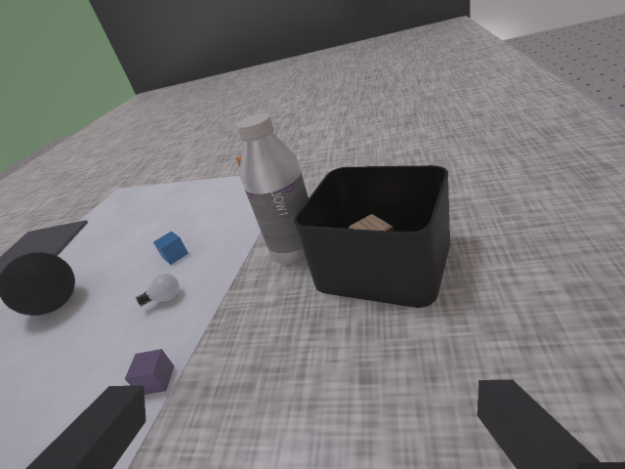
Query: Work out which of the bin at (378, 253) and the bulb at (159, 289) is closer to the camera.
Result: bin
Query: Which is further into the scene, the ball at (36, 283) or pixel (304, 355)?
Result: ball at (36, 283)
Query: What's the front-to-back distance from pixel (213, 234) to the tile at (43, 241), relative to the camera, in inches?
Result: 3.4
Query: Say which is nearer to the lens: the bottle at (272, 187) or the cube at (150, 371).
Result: cube
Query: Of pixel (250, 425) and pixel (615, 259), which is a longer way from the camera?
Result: pixel (615, 259)
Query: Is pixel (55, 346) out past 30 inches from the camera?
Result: nope
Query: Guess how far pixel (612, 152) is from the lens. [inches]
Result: 16.0
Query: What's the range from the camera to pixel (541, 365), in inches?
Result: 9.4
